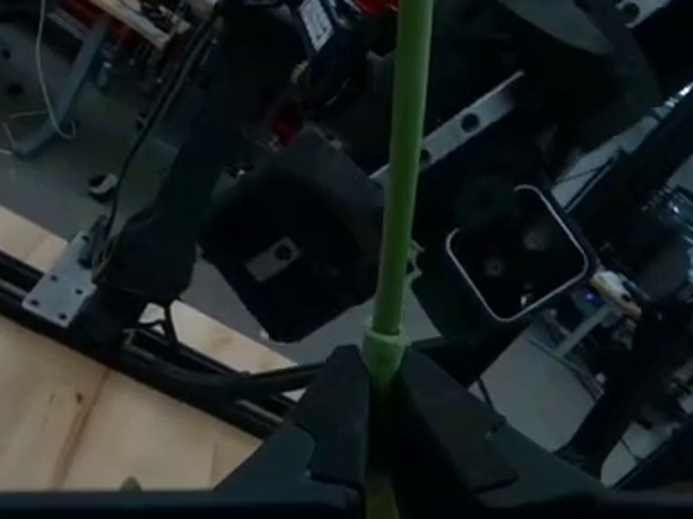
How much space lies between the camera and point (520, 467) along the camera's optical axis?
0.206 feet

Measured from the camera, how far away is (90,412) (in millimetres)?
548

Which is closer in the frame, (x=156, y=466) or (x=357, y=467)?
(x=357, y=467)

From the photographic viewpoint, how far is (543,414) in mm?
3828

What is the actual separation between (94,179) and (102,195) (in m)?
0.130

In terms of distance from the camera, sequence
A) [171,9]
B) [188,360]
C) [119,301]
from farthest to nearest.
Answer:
[171,9], [188,360], [119,301]

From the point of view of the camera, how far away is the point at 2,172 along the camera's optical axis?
85.45 inches

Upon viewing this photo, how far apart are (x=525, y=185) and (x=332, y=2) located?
0.262m

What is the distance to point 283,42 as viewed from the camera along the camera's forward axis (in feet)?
1.743

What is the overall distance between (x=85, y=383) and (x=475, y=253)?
486 millimetres

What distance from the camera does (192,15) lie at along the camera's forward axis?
2321 mm

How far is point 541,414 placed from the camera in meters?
3.806

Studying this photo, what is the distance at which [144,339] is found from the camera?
2.151 feet

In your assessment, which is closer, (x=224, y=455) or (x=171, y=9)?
(x=224, y=455)

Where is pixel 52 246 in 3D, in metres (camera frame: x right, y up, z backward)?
(-0.365, 0.017, -0.707)

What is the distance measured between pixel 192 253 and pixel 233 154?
10.8 cm

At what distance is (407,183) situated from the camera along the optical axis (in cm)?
9.1

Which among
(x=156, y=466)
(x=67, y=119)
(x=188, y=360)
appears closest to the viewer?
(x=156, y=466)

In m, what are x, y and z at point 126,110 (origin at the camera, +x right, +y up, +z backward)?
(-1.296, 0.877, -3.385)

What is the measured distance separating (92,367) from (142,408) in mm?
68

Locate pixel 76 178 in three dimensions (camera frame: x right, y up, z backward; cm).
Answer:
(-116.5, 35.0, -246.2)

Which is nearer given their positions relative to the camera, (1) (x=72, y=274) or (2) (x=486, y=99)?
(2) (x=486, y=99)

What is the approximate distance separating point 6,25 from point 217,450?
354.3 centimetres
